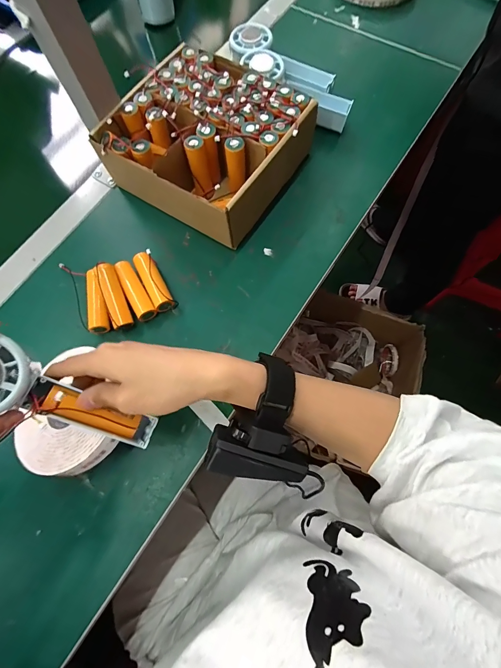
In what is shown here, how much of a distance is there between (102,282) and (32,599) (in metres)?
0.300

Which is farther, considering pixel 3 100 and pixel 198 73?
pixel 3 100

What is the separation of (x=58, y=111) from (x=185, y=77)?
501mm

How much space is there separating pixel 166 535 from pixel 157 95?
0.582 meters

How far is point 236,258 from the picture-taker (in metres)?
0.385

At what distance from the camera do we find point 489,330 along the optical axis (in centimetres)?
110.3

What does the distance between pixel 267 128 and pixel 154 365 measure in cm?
29.4

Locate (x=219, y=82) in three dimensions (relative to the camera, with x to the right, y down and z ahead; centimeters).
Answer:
(-3.6, -29.6, 37.4)

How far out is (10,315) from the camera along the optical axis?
1.238 feet

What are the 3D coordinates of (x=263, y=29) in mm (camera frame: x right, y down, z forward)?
(17, -404, 423)

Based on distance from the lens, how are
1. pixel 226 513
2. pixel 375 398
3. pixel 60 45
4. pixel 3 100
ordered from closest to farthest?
1. pixel 375 398
2. pixel 60 45
3. pixel 226 513
4. pixel 3 100

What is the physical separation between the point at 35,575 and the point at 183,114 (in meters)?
0.490

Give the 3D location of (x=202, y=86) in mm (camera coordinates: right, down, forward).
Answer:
(-56, -289, 373)

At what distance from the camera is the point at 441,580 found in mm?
156

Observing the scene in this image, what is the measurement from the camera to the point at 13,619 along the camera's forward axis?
0.271m

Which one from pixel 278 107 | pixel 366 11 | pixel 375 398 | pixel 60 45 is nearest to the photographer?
pixel 375 398

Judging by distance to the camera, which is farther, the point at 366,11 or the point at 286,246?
the point at 366,11

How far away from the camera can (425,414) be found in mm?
246

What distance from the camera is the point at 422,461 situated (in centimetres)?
22.6

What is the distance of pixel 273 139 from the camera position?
0.347 metres

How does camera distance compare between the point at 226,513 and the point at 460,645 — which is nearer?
the point at 460,645

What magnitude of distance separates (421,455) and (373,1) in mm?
699

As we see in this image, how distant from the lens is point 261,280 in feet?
1.235
